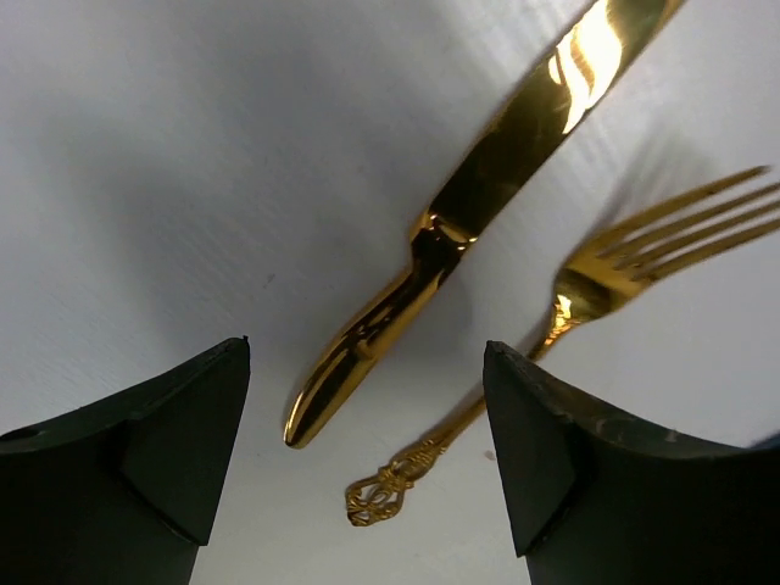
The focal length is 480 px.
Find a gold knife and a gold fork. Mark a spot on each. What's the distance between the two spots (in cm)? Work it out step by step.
Gold knife: pixel (567, 82), depth: about 12.6 cm
Gold fork: pixel (631, 255), depth: about 15.1 cm
Difference across the image: about 5.3 cm
Depth difference = 15.1 - 12.6 = 2.5 cm
Total distance = sqrt(difference across the image^2 + depth difference^2) = sqrt(5.3^2 + 2.5^2) = 5.9 cm
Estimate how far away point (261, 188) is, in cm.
14.9
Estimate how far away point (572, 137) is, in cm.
13.5
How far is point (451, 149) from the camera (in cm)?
13.8
